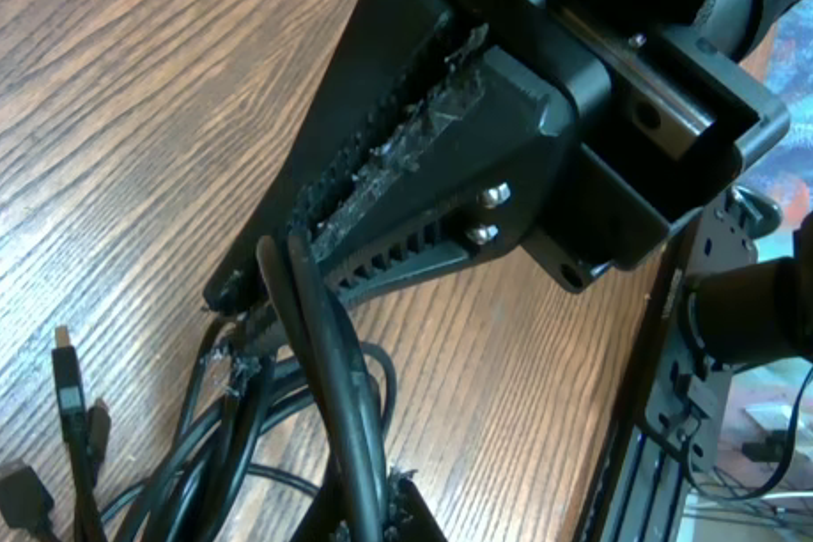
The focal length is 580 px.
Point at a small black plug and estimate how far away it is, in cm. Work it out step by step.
Position in the image: (20, 495)
Endpoints: (3, 464), (38, 528)
Size in pixels = √((38 - 3)² + (528 - 464)²) = 73 px
Actual size ≈ 2.7 cm
Distance = focal length × actual size / size in pixels = 580 × 2.7 / 73 = 21.5 cm
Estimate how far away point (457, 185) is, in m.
0.108
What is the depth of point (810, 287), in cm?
30.8
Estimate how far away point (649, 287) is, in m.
0.420
